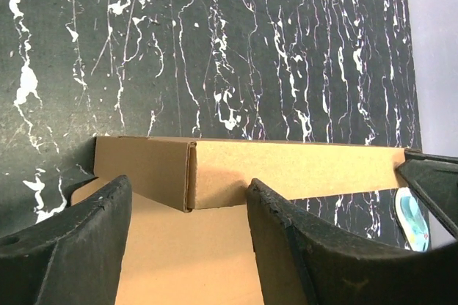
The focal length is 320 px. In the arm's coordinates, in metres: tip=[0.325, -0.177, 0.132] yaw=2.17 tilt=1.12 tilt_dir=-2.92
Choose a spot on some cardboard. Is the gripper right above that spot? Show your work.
Cardboard: at (190, 172)
Where the gripper would land: (187, 183)
Gap right in the image ≈ -0.005 m
Gap up in the image ≈ 0.005 m
Image right, in the arm's axes = (cos(yaw), sin(yaw)) = (cos(2.17), sin(2.17)) = (-0.564, 0.826)
Image up, in the arm's axes = (-sin(yaw), cos(yaw)) = (-0.826, -0.564)
Move = gap right * image right + gap up * image up = -0.005 * (-0.564, 0.826) + 0.005 * (-0.826, -0.564) = (-0.001, -0.007) m
New position = tip + move = (0.325, -0.177) + (-0.001, -0.007) = (0.324, -0.184) m
Length of the move = sqrt((-0.001)^2 + (-0.007)^2) = 0.007 m
Lined up (within 0.02 m)? 0.007 < 0.02, so yes
